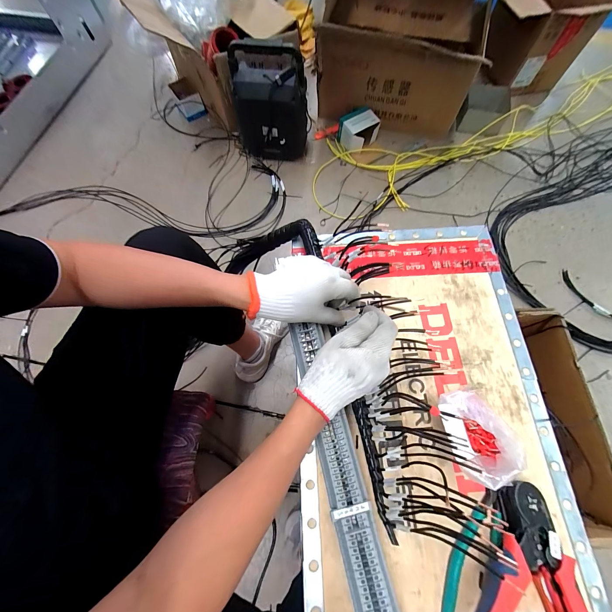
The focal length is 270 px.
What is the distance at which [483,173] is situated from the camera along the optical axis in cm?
100.7

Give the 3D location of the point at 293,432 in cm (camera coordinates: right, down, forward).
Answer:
(-1.2, 12.4, 26.3)

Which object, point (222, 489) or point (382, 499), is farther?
point (382, 499)

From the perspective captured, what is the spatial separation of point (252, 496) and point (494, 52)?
1.60 metres

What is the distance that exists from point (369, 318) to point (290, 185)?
2.636ft

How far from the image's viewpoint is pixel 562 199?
0.99 m

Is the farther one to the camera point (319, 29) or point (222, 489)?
point (319, 29)

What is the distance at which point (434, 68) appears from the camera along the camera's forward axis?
830 mm

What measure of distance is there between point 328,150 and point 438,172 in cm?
42.2

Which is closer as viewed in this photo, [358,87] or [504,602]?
[504,602]

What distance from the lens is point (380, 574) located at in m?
0.27

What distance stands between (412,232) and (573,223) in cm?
92.9

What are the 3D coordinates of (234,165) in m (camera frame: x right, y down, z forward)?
(-0.268, -0.529, 1.012)

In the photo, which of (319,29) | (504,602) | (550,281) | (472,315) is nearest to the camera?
(504,602)

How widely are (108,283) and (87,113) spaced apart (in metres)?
1.36

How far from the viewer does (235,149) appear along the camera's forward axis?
1023mm

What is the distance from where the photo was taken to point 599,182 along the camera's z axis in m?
1.02

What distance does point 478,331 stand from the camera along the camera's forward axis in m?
0.40

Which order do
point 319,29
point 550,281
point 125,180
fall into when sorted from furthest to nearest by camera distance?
point 125,180 > point 550,281 > point 319,29

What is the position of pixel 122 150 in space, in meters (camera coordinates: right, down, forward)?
(-0.730, -0.619, 1.074)

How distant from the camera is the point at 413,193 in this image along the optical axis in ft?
3.27

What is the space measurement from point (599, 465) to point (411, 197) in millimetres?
864

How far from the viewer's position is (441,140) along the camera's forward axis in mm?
1082
